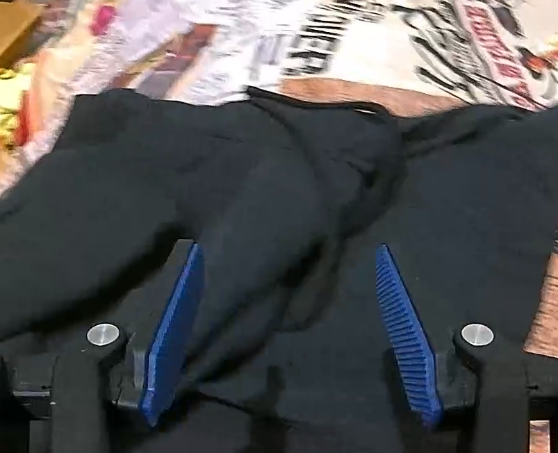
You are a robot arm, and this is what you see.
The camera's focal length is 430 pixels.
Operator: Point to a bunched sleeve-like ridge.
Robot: (x=278, y=202)
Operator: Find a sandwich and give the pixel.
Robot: Not in frame
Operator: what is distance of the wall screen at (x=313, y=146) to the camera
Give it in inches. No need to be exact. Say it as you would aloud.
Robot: Wall screen not visible
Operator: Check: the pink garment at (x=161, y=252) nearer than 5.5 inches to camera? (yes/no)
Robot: Not in the image
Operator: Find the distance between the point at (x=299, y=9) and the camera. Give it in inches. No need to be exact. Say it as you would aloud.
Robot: Seventeen inches
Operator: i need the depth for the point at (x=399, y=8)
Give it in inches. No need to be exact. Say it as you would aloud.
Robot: Twenty inches
